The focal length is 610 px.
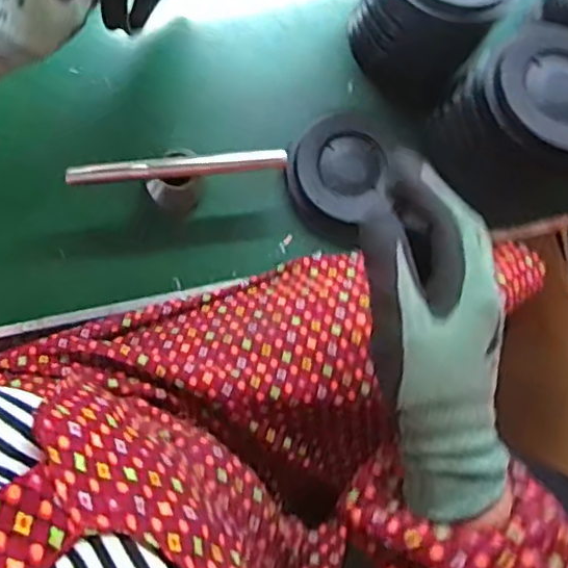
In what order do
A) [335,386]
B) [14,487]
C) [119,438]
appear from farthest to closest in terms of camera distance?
[335,386]
[119,438]
[14,487]

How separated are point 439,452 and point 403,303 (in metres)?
0.075

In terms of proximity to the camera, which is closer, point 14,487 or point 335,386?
point 14,487

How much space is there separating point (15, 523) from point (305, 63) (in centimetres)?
51.1

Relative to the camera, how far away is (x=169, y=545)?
0.307m

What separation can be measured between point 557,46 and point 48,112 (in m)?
0.476

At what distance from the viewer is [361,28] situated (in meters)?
0.613

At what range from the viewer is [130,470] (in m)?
0.318

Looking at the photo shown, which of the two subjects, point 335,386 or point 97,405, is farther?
point 335,386

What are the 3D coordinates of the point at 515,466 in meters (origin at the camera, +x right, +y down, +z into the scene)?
(0.125, 0.095, 0.408)

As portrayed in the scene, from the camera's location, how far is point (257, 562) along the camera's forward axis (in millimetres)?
435

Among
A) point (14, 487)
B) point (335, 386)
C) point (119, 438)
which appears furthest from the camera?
point (335, 386)

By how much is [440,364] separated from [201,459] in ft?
0.574

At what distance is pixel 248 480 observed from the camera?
0.453m

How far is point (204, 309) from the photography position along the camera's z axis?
0.534m

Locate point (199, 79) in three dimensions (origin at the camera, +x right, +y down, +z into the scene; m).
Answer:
(-0.090, -0.219, 0.624)

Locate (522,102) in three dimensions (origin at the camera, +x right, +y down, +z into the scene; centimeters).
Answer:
(19.5, -15.5, 52.8)

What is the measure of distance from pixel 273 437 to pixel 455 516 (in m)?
0.166

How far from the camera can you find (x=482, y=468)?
14.19 inches

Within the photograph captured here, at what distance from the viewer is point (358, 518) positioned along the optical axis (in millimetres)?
373

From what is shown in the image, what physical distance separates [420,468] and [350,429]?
15.8 cm

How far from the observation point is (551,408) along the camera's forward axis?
0.727 meters

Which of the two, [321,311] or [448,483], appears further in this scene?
[321,311]
